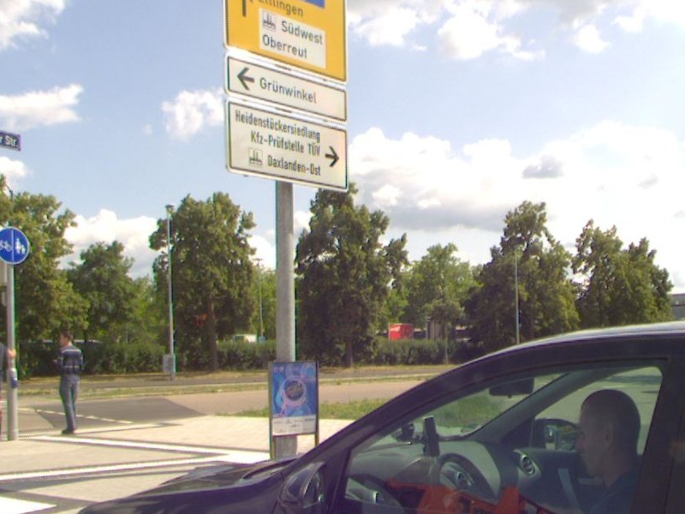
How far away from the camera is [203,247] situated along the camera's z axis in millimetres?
45080

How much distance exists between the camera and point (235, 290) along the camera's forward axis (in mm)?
45883

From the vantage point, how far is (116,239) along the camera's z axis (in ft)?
164

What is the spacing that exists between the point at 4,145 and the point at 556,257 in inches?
2285

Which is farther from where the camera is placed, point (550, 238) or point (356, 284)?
point (550, 238)

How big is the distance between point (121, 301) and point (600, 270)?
4132 cm

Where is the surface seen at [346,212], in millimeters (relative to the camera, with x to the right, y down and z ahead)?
(328, -2571, 52223)

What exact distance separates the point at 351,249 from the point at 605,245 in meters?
30.5

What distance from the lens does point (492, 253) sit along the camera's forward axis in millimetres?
68766

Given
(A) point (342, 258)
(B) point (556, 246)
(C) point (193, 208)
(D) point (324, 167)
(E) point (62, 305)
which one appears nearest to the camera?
(D) point (324, 167)

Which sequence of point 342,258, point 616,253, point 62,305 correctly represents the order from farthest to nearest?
point 616,253 → point 342,258 → point 62,305

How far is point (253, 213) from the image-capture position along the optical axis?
160 feet

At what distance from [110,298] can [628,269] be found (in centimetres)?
4604

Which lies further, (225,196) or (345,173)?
(225,196)

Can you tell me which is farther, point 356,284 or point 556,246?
point 556,246

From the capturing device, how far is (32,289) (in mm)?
40317

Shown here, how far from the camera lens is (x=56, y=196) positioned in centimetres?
4411

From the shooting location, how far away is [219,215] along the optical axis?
4620 cm

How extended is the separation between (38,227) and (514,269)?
3848 centimetres

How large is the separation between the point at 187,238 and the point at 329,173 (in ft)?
123

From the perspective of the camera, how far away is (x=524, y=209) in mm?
68112

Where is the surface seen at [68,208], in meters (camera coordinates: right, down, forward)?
(-13.87, -2.27, 44.07)

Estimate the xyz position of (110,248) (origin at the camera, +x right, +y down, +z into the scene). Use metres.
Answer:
(-13.45, -0.43, 50.12)
